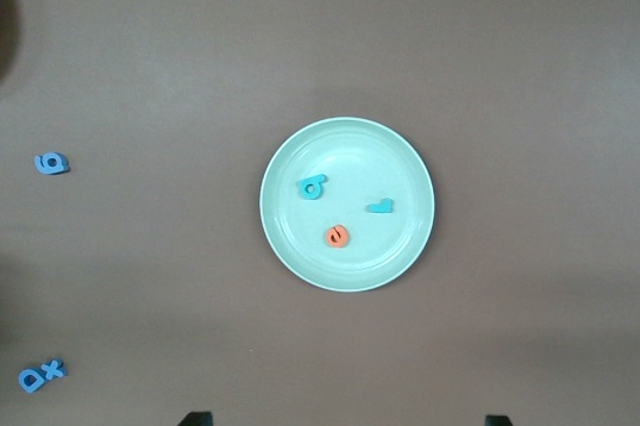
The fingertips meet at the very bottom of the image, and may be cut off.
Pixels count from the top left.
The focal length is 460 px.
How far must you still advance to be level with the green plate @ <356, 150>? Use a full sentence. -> The fingertips would draw level with the green plate @ <356, 150> after a forward move of 384 mm.
